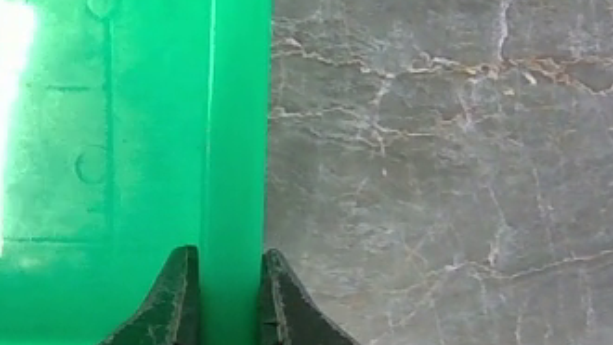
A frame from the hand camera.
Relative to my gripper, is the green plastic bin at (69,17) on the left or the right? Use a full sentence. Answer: Compared with the jaws, the green plastic bin at (69,17) is off to the left.
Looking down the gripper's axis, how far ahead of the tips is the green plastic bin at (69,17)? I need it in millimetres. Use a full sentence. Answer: For the fingertips to be even with the green plastic bin at (69,17), the arm must advance 65 mm.
